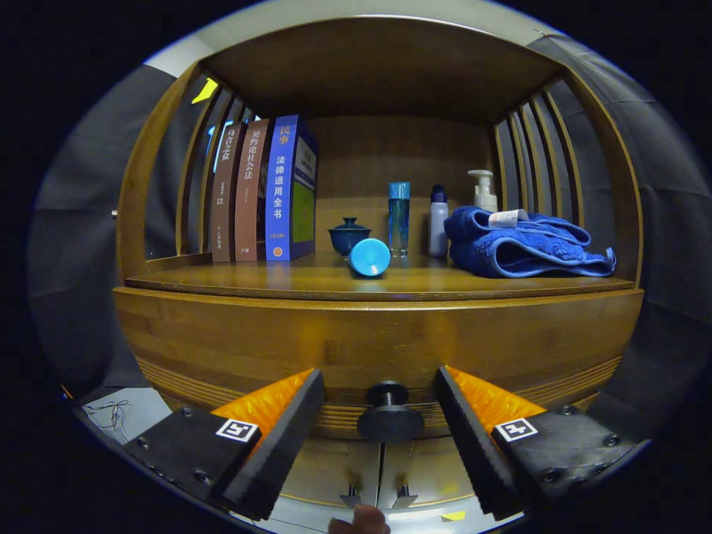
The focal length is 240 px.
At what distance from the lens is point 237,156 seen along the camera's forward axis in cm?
31.2

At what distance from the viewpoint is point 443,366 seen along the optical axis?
5.13 inches

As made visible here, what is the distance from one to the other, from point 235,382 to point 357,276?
0.14m

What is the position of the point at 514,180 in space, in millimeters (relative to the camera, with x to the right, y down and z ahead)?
(318, -211, 393)

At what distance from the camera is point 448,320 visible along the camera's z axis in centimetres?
12.7

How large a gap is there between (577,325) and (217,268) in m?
0.37

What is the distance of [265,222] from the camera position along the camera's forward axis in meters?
0.35

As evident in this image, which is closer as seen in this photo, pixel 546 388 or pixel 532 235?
pixel 546 388

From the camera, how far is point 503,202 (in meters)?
0.43

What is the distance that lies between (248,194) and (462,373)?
0.36 m

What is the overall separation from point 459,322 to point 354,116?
1.794 ft

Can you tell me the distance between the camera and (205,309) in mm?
137

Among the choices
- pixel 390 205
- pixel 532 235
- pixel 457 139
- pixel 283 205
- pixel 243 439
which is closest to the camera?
pixel 243 439

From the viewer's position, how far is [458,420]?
0.08 m

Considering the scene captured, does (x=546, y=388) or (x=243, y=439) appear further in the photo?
(x=546, y=388)

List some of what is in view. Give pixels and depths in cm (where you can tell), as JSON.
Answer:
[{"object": "folded blue towel", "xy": [523, 245], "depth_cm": 17.7}, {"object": "white bottle", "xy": [438, 222]}, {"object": "dark round knob", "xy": [389, 417], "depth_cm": 10.0}, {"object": "dark lidded cup", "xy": [348, 235], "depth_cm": 37.8}, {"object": "countertop", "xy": [316, 282]}, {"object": "clear blue bottle", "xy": [398, 219]}]

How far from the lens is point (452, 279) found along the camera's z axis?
18.6 centimetres

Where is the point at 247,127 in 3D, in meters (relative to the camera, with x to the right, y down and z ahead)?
(-0.187, -0.264, 0.307)
